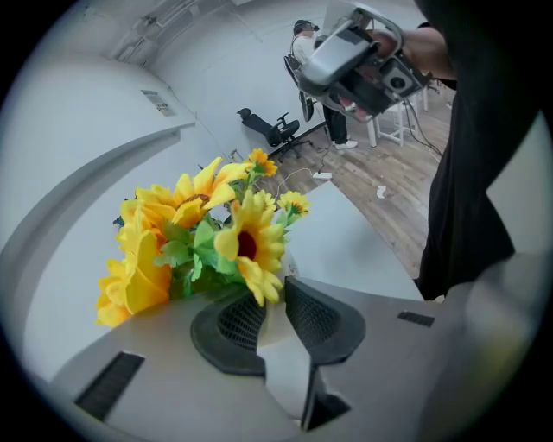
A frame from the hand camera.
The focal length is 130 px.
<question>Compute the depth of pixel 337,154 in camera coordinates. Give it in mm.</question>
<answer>It's roughly 1493 millimetres from the lens.</answer>
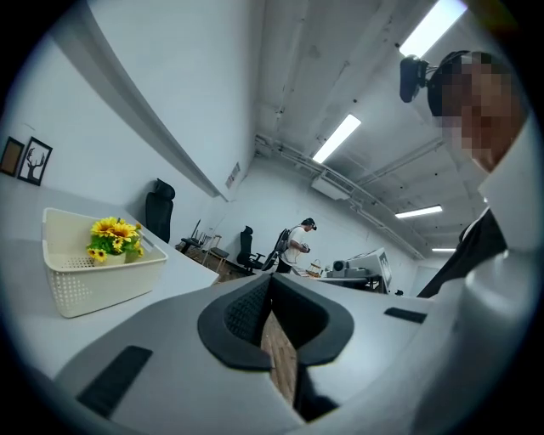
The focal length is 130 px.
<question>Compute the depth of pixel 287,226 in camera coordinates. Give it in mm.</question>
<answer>It's roughly 3158 millimetres from the lens.</answer>
